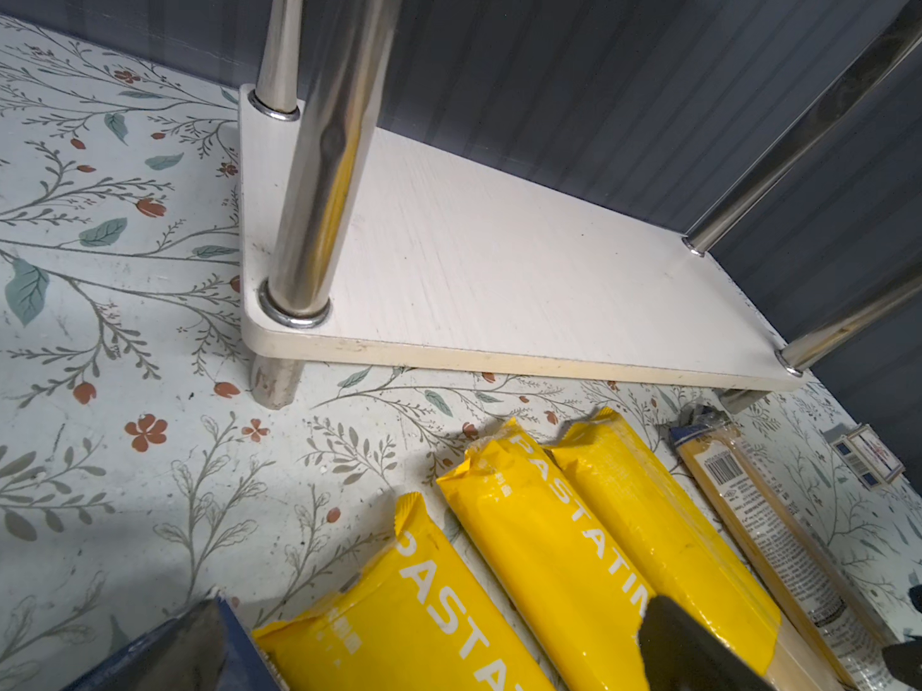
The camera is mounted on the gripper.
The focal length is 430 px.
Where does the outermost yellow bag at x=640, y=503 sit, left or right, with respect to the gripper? Right
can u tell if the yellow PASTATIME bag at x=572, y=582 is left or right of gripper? Right
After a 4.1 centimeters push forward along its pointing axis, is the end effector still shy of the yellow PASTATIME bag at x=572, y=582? Yes
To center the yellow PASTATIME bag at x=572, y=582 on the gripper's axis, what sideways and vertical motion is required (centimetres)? Right: 7.0 centimeters, down: 8.8 centimeters
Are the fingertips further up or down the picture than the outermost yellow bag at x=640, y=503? Down
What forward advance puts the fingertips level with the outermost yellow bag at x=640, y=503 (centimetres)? 14.3 centimeters
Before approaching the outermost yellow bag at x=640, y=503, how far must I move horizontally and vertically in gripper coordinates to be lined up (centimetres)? Right: 13.3 centimeters, down: 9.6 centimeters
